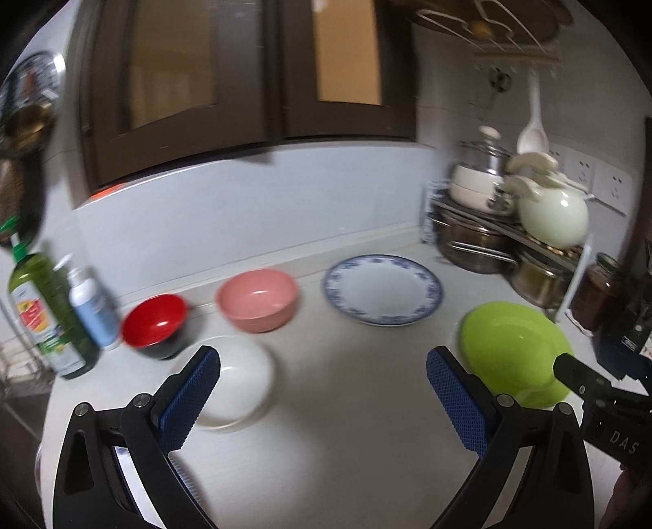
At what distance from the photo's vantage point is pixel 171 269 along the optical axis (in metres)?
0.37

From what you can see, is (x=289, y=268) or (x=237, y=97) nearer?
(x=237, y=97)

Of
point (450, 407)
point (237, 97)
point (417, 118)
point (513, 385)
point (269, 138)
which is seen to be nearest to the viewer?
point (450, 407)

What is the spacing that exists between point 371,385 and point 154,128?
0.47 metres

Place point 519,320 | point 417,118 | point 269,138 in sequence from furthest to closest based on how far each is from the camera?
point 417,118
point 269,138
point 519,320

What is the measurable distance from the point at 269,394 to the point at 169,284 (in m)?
0.26

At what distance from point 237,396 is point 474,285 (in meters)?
0.45

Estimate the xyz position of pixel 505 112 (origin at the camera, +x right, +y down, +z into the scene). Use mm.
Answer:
(385, -343, 335)

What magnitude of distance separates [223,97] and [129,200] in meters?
0.20

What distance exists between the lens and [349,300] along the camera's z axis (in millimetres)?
406

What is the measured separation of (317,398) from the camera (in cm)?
25.9

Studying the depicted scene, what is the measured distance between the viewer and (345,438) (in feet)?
0.70

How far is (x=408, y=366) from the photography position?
287 mm

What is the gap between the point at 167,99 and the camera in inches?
10.69

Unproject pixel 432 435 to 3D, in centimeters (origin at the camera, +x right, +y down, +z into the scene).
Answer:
(11.3, 16.6, 20.4)

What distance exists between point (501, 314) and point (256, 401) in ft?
1.26

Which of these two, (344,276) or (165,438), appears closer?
(165,438)

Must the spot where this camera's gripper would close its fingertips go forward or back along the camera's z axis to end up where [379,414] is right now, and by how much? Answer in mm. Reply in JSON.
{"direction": "forward", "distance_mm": 104}

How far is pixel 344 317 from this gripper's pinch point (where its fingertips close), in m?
0.25

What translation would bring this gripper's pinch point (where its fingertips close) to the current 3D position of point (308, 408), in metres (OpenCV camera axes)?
(-0.016, 0.111, 0.117)

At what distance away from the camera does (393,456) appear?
7.49 inches

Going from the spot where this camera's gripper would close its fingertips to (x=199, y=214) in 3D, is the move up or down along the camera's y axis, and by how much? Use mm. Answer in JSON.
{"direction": "up", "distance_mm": 130}

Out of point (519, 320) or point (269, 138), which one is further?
point (269, 138)

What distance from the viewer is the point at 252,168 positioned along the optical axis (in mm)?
354

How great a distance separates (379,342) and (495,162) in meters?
0.41

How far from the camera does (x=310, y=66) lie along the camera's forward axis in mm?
349

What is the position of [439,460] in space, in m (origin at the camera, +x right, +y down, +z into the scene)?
(0.115, 0.182, 0.177)
